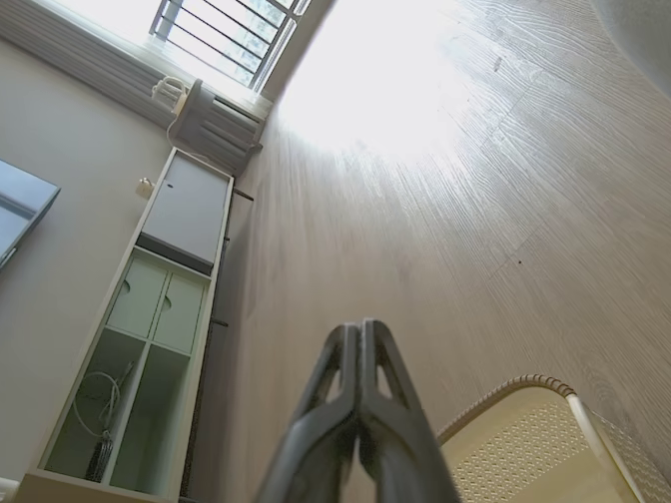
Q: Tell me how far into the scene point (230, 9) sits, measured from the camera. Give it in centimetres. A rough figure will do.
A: 364 cm
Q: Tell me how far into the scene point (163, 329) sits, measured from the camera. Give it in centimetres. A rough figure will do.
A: 173 cm
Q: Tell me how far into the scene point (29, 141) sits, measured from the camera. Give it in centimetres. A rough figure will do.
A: 277 cm
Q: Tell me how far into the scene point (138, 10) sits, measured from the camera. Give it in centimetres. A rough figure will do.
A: 366 cm
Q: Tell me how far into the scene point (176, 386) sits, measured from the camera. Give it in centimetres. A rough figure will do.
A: 170 cm
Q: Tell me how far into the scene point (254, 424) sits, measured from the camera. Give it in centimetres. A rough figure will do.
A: 147 cm
